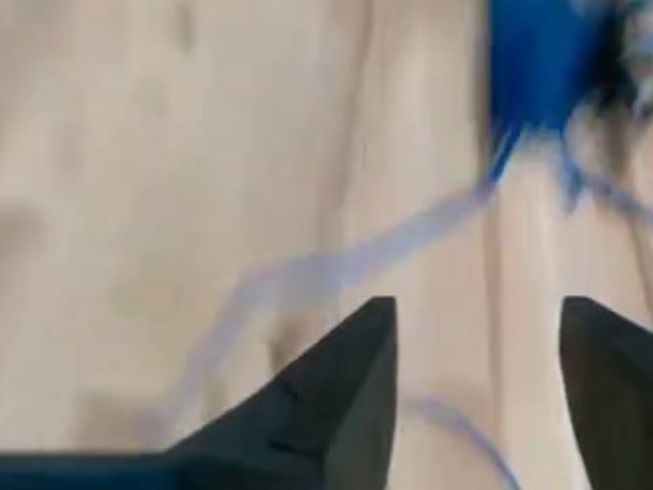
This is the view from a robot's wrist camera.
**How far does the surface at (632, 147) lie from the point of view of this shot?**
483 millimetres.

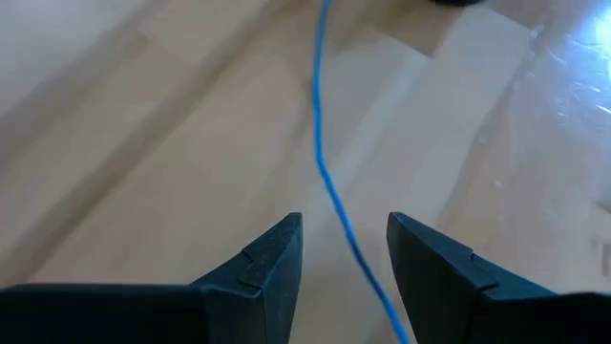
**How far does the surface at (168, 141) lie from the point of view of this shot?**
136 millimetres.

